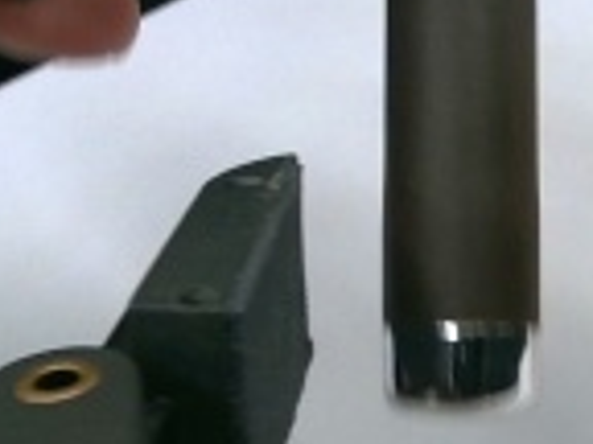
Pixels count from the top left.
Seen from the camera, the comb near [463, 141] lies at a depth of 10.4 centimetres.
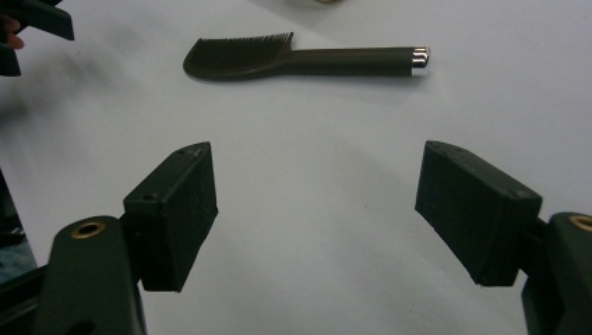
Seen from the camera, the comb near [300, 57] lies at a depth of 23.5 centimetres.
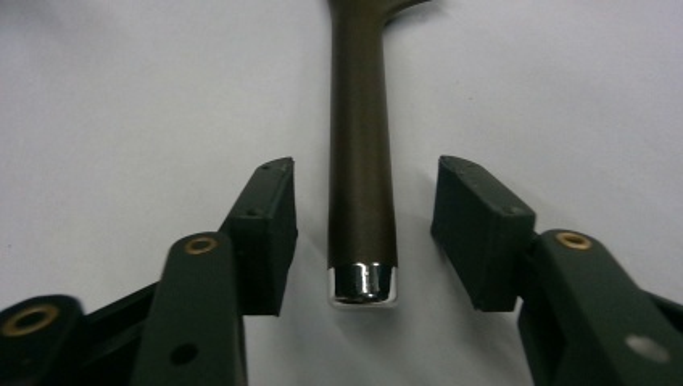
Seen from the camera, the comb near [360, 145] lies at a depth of 10.2 centimetres.
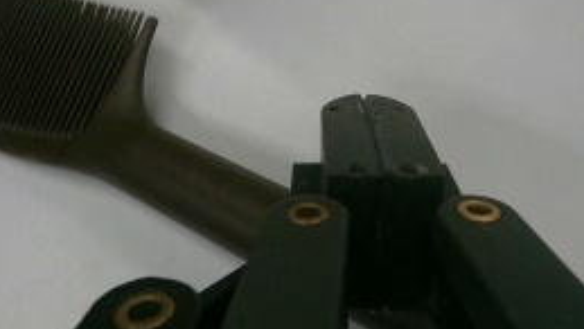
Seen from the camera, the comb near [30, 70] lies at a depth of 15.0 centimetres.
